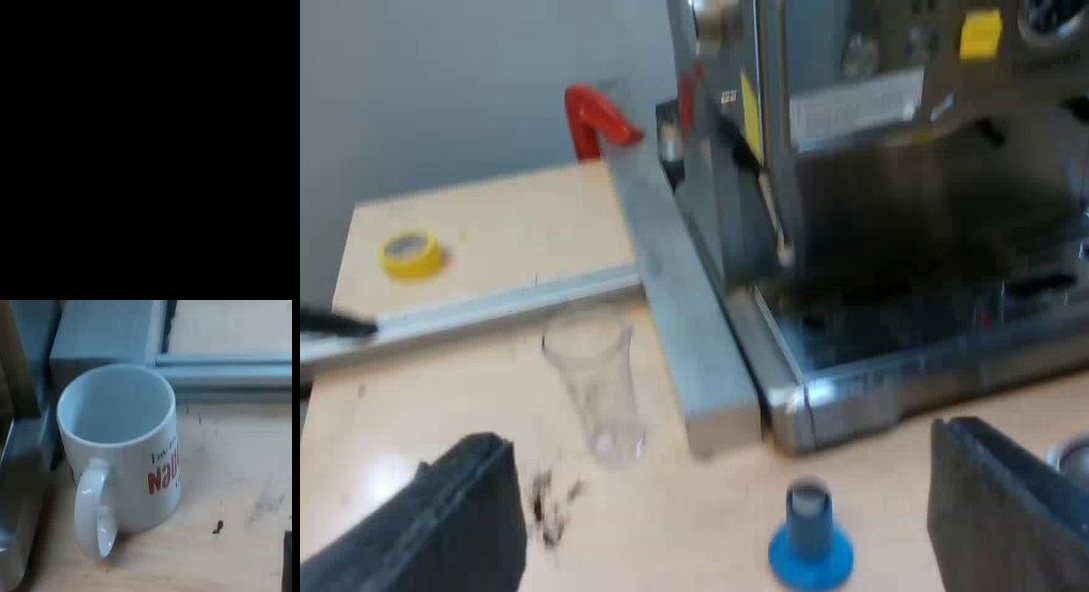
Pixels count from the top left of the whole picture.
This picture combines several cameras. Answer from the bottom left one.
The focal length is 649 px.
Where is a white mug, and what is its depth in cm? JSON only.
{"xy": [122, 448], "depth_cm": 42.1}
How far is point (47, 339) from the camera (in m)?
0.526
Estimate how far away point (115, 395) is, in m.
0.477
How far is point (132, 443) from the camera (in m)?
0.419
